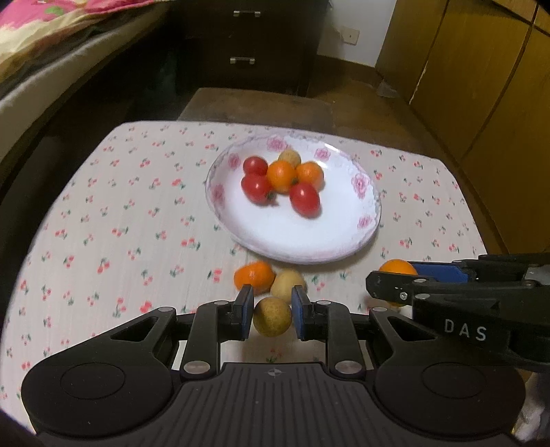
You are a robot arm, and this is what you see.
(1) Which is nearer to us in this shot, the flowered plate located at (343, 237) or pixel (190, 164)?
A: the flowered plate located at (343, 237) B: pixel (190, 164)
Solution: A
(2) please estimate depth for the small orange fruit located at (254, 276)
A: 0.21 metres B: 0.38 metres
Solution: A
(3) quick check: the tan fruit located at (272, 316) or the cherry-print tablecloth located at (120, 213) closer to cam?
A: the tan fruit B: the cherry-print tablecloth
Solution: A
